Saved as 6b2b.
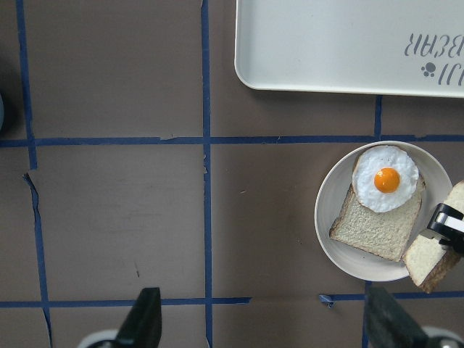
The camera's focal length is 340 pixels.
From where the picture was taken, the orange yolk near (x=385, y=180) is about 444 millimeters away.
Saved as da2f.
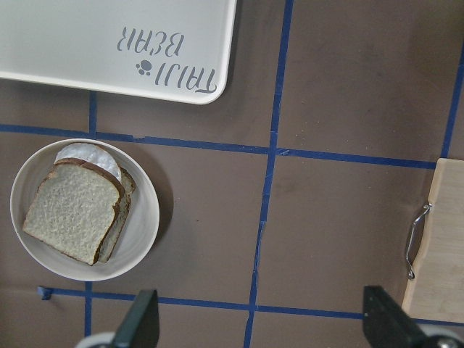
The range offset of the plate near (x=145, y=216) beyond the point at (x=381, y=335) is 340 millimeters.
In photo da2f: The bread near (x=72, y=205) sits 431 millimeters from the camera.
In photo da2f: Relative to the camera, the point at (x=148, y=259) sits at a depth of 490 millimeters.
